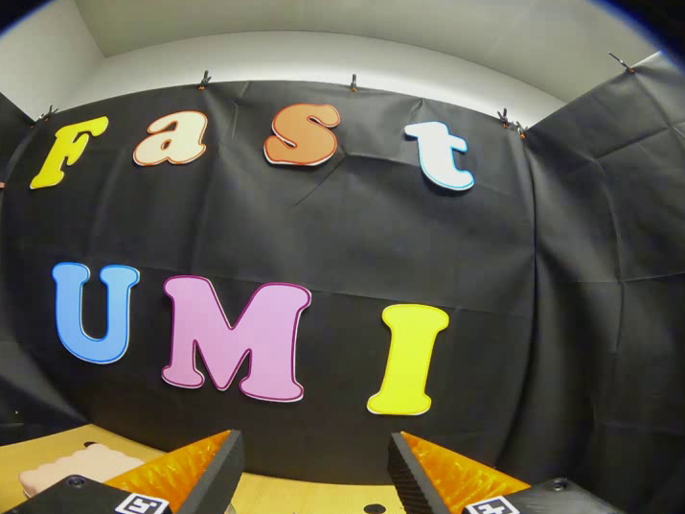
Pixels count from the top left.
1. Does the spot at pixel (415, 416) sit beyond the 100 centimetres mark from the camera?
Nope
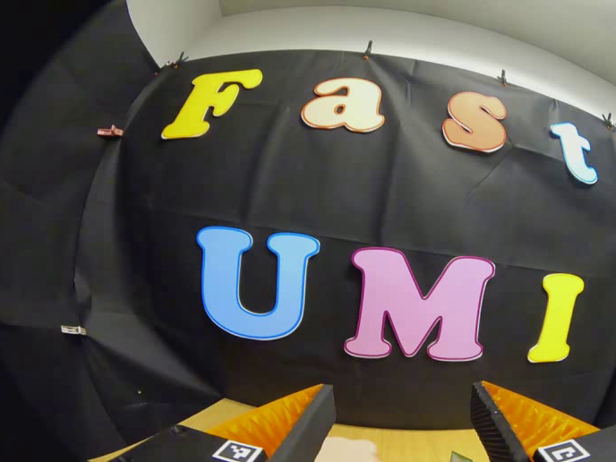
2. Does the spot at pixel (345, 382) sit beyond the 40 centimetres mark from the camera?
Yep
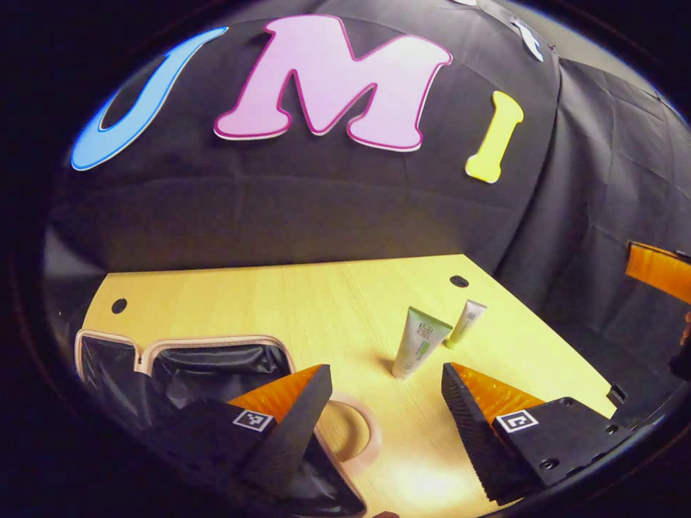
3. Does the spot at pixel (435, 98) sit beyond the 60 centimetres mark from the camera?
Nope
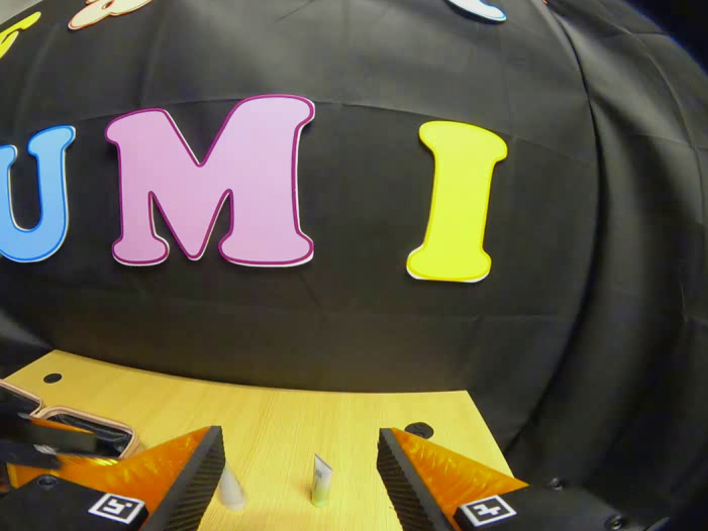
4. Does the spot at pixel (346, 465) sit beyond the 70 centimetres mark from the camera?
Nope
